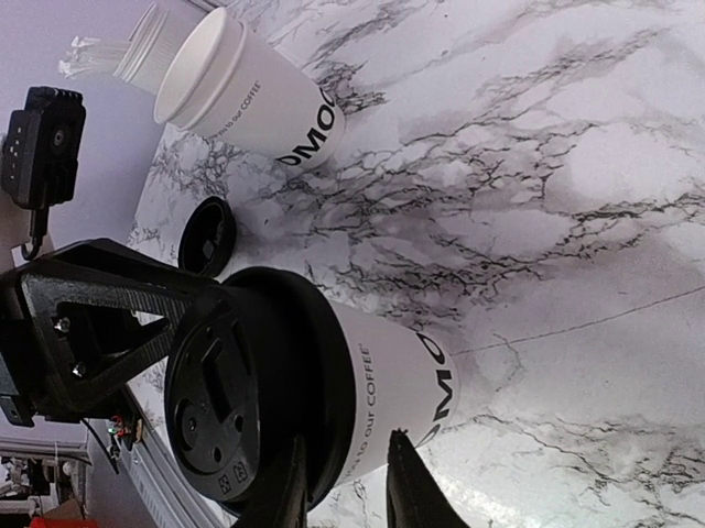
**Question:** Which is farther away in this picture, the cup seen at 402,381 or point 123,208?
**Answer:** point 123,208

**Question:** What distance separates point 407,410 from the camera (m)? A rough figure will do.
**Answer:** 0.12

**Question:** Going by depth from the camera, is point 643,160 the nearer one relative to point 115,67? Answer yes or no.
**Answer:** yes

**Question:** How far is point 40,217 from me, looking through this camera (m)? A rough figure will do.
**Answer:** 0.14

